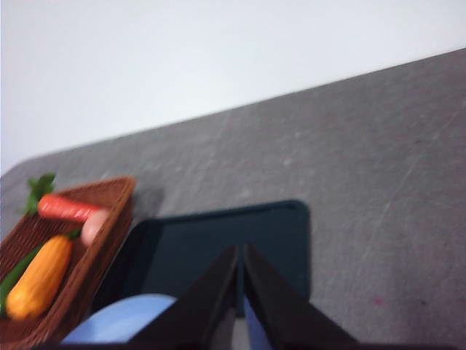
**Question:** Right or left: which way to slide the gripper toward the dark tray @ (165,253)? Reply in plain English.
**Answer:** My answer: left.

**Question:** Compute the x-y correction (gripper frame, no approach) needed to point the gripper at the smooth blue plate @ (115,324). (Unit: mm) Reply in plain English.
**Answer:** That's 133 mm left and 206 mm down.

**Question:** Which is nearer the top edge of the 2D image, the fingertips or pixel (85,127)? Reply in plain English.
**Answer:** Pixel (85,127) is nearer the top of the 2D image than the fingertips.

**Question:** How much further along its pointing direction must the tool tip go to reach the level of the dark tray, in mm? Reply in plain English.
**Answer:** The dark tray: 265 mm.

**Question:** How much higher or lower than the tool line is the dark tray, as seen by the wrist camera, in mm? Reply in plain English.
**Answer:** Around 185 mm down, I think.

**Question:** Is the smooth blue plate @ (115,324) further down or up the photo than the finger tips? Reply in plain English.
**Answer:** In the photo, the smooth blue plate @ (115,324) appears further down.

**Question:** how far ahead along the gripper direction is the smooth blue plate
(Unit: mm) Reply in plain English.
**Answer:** About 168 mm.

